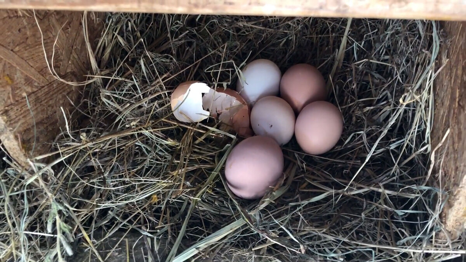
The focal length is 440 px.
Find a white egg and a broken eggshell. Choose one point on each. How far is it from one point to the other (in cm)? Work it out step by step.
White egg: at (273, 119), depth ≈ 39.4 cm
Broken eggshell: at (229, 109), depth ≈ 41.0 cm
Difference across the image ≈ 4.1 cm
Depth difference = 41.0 - 39.4 = 1.6 cm
Straight-line distance = √(difference across the image² + depth difference²) = √(4.1² + 1.6²) = 4.4 cm
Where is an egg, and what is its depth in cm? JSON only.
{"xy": [254, 167], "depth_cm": 36.7}
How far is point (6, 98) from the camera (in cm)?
35.5
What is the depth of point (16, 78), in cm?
36.1
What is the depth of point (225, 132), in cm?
39.6
